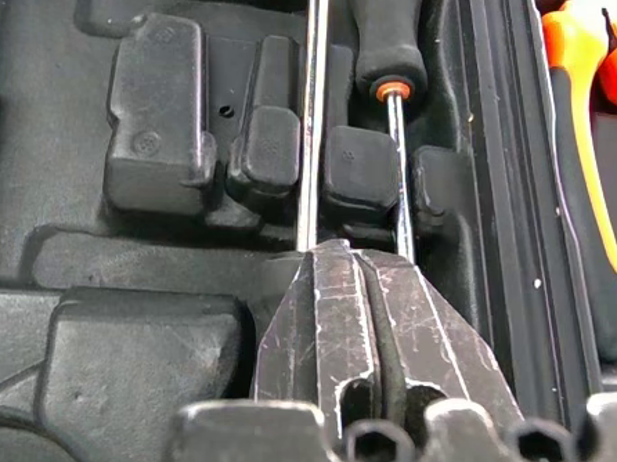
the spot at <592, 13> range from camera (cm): 15.5
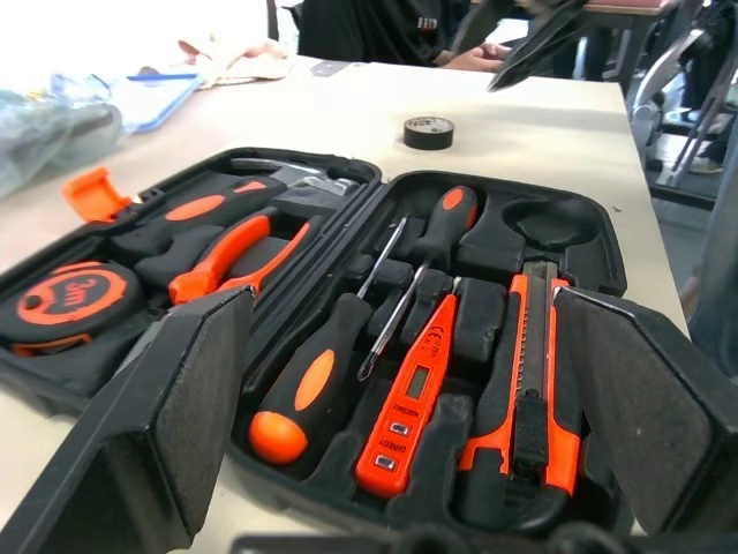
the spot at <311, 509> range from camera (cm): 14.1
